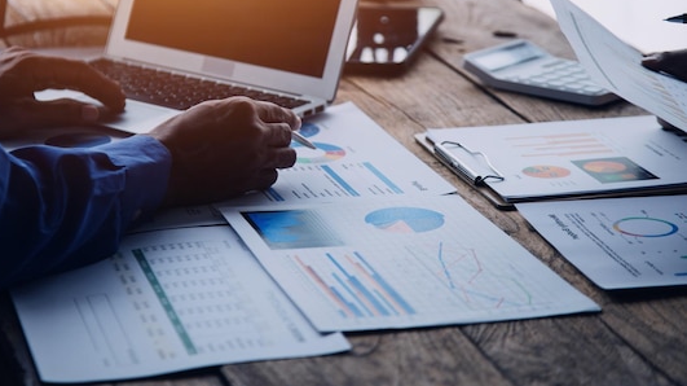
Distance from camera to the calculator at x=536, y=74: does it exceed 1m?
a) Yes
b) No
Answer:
a
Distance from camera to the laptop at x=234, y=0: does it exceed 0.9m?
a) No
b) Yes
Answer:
b
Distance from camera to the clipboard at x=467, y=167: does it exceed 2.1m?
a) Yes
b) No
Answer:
b
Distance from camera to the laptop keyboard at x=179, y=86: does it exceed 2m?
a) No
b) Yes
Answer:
a
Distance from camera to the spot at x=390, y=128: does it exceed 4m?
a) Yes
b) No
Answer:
b
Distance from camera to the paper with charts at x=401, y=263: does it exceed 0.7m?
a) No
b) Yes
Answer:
b
